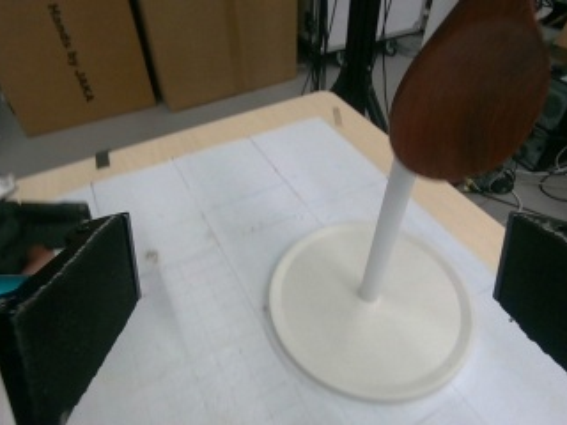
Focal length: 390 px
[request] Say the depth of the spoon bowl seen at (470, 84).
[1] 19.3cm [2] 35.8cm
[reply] 1
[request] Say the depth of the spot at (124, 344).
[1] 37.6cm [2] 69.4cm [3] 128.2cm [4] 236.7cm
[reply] 1
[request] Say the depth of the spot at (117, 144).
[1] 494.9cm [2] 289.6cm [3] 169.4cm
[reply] 3
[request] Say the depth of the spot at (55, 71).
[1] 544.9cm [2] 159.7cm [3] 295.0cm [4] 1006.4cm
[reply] 2
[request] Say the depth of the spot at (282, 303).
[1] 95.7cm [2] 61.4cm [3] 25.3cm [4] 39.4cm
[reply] 4
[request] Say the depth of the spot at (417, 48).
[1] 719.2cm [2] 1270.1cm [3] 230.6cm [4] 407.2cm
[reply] 3
